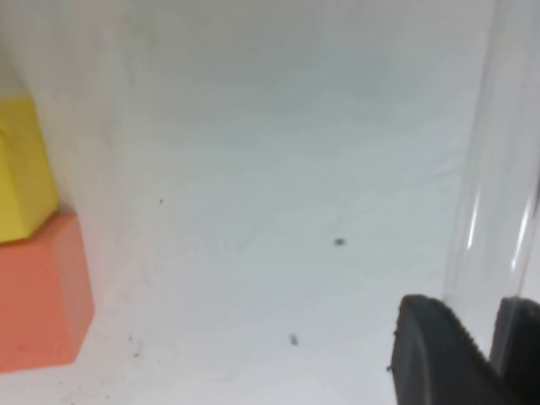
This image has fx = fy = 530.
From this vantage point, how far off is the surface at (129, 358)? 8.0 in
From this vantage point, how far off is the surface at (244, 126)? 7.2 in
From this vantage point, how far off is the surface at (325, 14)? 6.8 in
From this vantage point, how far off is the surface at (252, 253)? 7.7 in
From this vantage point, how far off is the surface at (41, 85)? 6.8 in
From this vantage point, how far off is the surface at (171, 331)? 7.9 in
